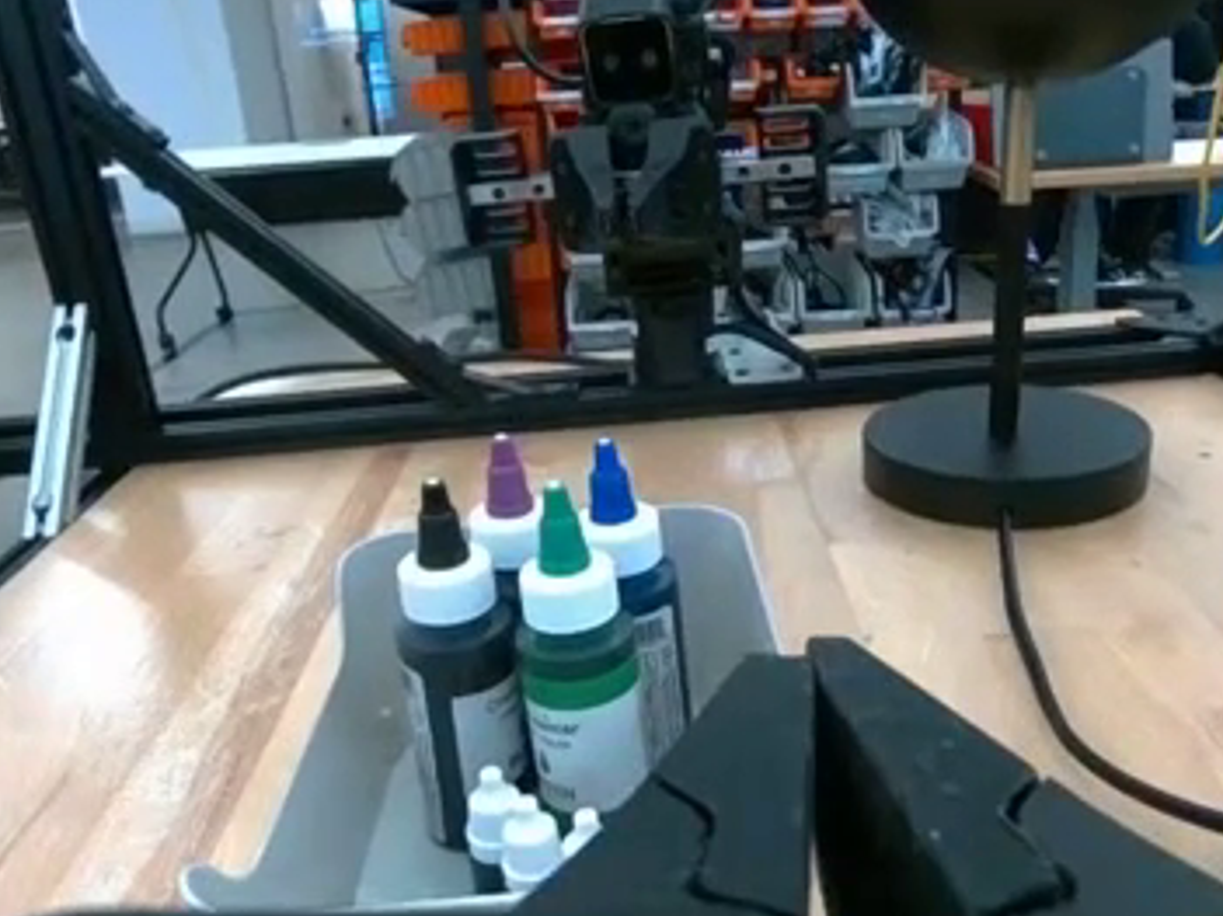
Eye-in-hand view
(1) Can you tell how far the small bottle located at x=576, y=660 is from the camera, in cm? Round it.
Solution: Around 32 centimeters.
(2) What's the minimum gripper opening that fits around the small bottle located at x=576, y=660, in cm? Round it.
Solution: I'd estimate 3 centimeters.
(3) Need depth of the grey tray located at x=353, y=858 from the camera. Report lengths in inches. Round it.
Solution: Maybe 13 inches.
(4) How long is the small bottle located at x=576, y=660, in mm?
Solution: I make the small bottle located at x=576, y=660 about 94 millimeters.
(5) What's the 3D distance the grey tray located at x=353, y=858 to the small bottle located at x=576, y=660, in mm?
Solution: Roughly 97 millimeters in a straight line.
